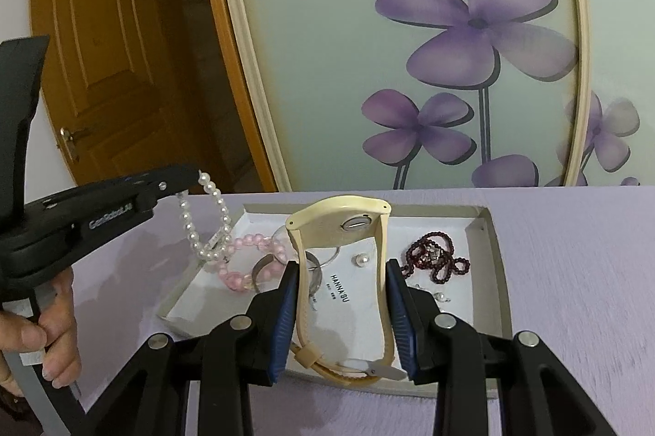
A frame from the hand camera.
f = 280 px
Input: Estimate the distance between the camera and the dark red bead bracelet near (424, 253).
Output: Approx. 258 millimeters
